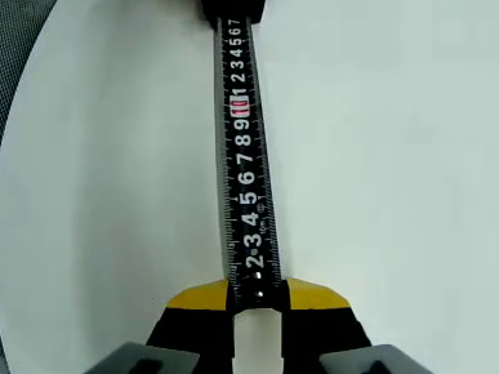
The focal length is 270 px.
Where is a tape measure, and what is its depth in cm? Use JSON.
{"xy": [246, 201], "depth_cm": 12.6}
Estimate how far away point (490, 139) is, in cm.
14.7
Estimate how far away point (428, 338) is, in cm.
10.7
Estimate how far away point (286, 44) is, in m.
0.172
